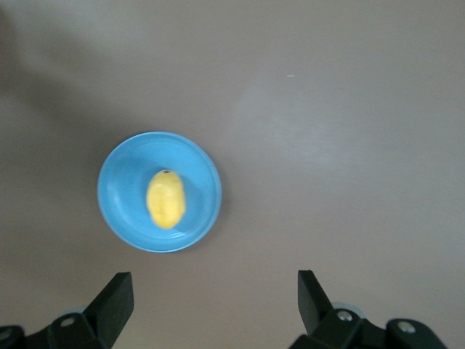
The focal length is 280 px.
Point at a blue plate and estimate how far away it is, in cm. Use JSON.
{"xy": [149, 153], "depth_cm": 45.4}
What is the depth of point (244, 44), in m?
0.44
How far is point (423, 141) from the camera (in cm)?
44.9
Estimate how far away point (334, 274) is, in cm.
48.0
